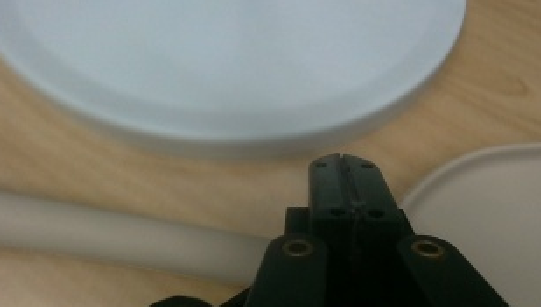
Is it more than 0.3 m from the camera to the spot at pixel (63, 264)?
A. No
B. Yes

A. No

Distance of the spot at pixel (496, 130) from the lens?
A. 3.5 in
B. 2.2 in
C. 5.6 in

C. 5.6 in

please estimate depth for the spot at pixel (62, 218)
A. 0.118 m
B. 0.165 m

A. 0.118 m

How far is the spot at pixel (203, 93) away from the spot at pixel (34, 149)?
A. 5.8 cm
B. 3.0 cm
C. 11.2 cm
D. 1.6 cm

A. 5.8 cm

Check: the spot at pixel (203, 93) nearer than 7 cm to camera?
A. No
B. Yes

A. No

